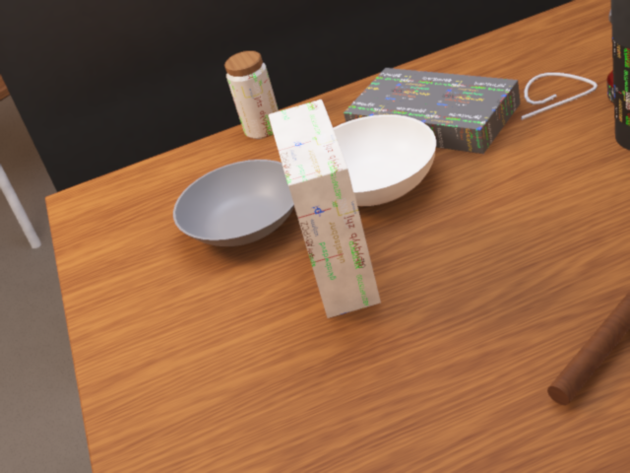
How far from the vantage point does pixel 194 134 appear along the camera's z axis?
1.808 m

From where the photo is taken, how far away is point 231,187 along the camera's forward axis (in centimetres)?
135.6

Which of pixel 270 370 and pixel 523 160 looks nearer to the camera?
pixel 270 370

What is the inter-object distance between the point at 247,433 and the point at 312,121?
0.367 meters

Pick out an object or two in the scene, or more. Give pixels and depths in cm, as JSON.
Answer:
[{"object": "box", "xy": [442, 104], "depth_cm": 136.4}]

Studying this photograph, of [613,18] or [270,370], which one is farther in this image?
[613,18]

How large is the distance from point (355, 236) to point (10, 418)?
1.351 meters

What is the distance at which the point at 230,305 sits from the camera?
3.864ft

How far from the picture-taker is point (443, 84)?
4.627 ft

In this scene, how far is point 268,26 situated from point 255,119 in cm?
34.9

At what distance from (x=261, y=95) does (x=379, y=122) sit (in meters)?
0.204

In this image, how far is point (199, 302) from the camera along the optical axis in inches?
47.17

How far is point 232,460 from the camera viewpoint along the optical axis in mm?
978

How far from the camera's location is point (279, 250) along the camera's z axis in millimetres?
1246

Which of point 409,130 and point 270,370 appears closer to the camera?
point 270,370

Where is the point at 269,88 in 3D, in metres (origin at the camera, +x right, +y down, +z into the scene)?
(-0.072, -0.232, 1.449)

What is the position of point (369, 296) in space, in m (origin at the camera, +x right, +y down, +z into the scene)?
(0.065, 0.071, 1.109)

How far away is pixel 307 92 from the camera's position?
1.838 metres
